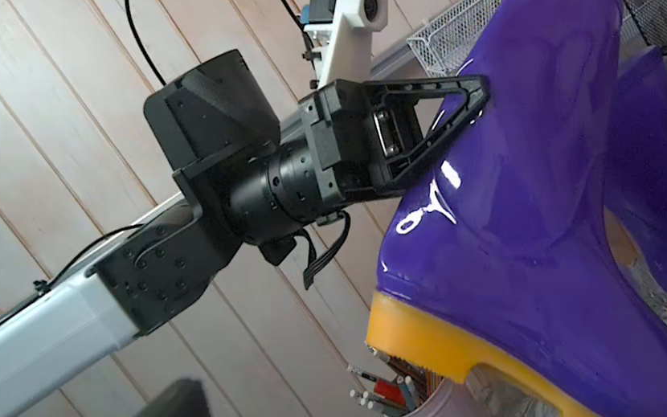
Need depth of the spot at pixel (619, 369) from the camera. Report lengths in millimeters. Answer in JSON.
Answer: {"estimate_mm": 304}
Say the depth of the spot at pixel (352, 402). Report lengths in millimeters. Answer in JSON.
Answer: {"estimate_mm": 820}
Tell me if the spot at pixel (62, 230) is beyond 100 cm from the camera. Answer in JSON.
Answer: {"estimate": false}
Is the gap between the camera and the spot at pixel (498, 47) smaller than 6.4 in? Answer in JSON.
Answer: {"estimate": false}
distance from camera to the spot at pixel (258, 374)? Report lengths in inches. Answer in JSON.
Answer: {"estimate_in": 31.8}
